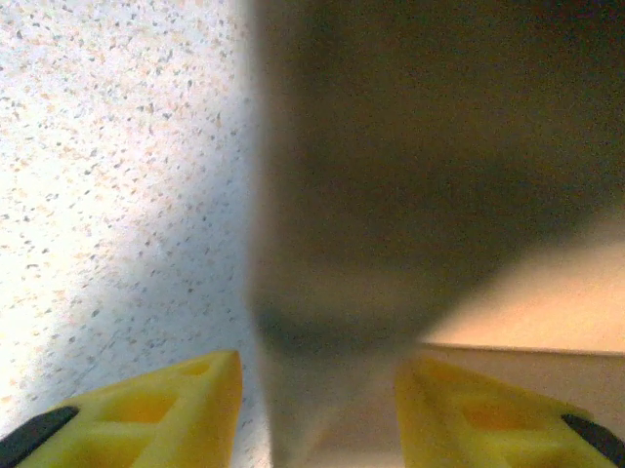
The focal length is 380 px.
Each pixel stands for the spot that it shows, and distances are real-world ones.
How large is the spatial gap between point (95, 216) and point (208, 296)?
8.1cm

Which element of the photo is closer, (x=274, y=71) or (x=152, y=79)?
(x=152, y=79)

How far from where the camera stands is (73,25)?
0.700ft

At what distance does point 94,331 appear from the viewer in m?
0.219

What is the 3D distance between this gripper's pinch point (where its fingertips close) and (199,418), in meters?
0.037

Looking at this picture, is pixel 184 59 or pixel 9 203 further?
pixel 184 59

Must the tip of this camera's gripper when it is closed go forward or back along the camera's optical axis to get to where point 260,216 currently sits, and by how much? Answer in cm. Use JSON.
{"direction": "forward", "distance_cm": 15.8}

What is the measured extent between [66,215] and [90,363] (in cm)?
8.6

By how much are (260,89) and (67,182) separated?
0.423 feet

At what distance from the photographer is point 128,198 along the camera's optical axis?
22.4cm

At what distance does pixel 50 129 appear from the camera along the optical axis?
21.0 cm

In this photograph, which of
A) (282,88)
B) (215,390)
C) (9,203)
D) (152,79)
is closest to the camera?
(215,390)

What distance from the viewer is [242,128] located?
247 mm

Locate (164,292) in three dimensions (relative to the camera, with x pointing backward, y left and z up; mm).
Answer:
(-232, 91, -36)

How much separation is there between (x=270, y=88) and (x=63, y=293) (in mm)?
177

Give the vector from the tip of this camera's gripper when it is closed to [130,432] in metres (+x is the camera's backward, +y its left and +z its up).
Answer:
(0.035, 0.029, 0.004)

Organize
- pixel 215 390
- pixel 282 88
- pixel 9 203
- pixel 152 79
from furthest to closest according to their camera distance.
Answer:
1. pixel 282 88
2. pixel 152 79
3. pixel 9 203
4. pixel 215 390

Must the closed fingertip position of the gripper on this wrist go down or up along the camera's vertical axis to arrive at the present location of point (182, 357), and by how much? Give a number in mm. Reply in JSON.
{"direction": "down", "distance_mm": 43}

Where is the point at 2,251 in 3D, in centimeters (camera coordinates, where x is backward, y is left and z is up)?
(-20.3, 16.8, -1.0)

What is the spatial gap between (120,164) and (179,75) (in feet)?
0.215

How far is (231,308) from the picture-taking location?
0.807 feet

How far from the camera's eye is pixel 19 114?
0.673 ft

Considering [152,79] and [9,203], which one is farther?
[152,79]

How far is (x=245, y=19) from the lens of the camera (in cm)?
24.6

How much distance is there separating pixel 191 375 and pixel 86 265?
17.8 centimetres

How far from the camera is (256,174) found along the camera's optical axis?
250mm

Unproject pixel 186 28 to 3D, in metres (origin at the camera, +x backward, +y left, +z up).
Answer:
(-0.234, 0.078, 0.127)
